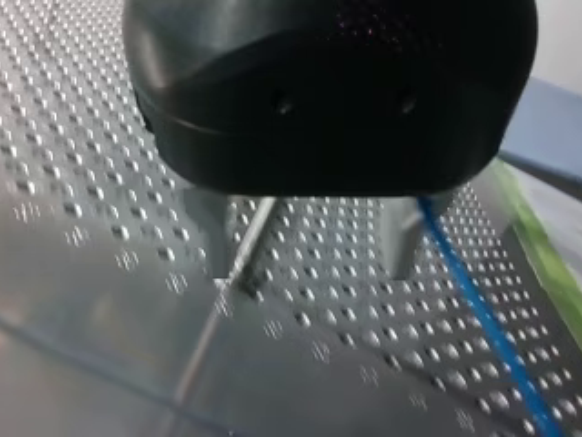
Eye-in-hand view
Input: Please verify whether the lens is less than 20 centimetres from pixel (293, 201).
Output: no
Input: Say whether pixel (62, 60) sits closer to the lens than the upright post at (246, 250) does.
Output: no
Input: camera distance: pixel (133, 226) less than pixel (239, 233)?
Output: yes
